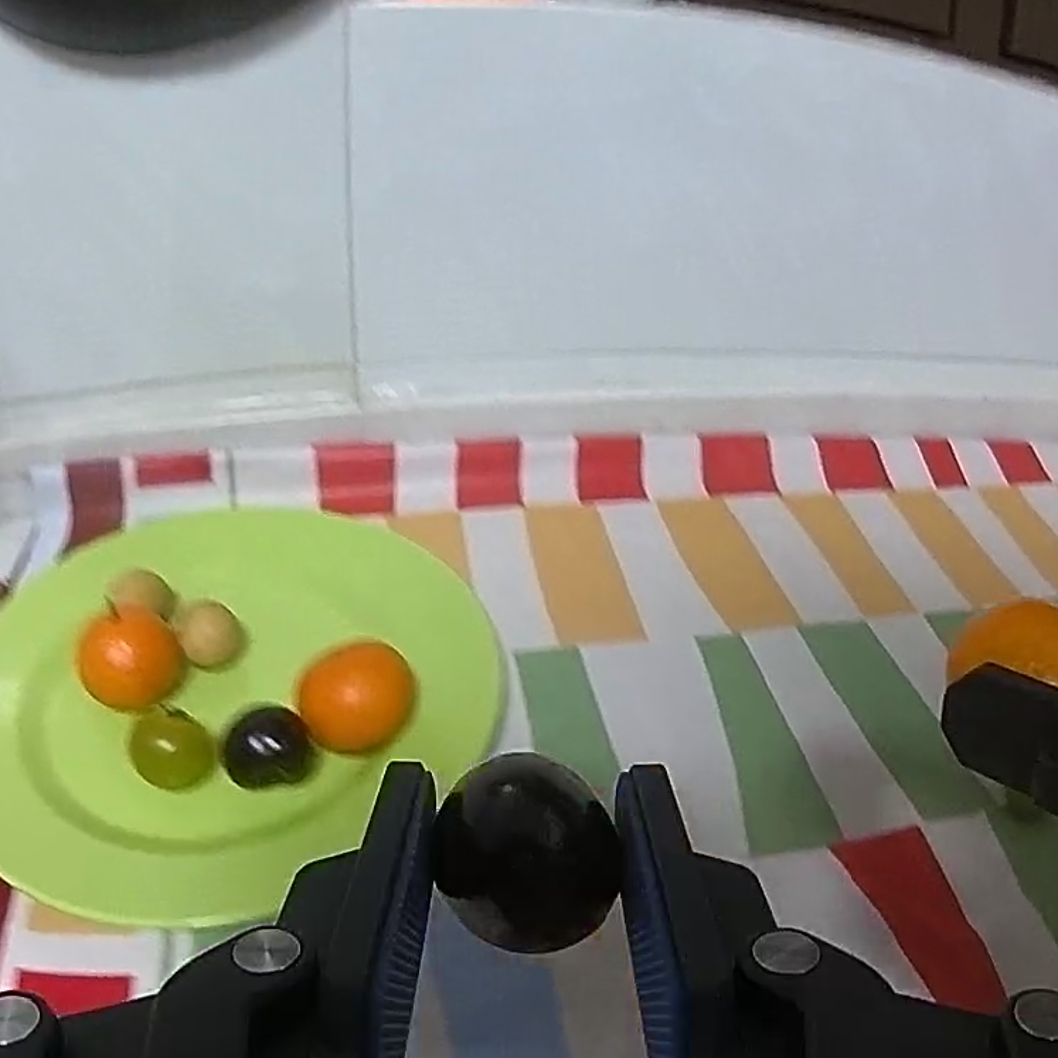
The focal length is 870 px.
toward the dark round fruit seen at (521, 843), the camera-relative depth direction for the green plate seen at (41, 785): closer
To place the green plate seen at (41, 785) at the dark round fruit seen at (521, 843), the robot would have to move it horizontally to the right in the image.
